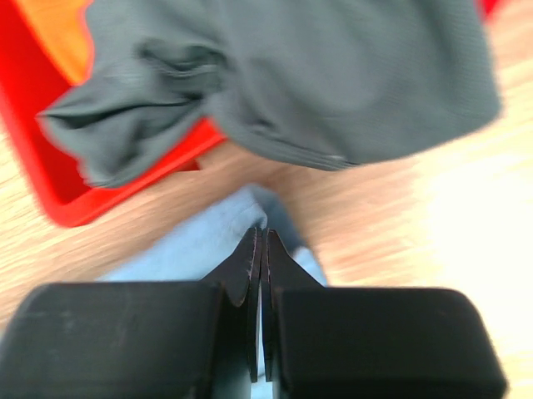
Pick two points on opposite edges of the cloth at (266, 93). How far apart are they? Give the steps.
Real size ≈ 17.2 cm
Opposite edges: (67, 93), (496, 93)
Size in the image = 496 - 67 = 429 px
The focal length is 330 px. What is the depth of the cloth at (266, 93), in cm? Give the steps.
Depth = focal length * real size / size in the image = 330 * 17.2 / 429 = 13.2 cm
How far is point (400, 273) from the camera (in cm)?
21.4
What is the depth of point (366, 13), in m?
0.113
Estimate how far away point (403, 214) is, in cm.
21.0
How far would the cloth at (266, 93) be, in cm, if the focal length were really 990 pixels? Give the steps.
Depth = focal length * real size / size in the image = 990 * 17.2 / 429 = 39.7 cm
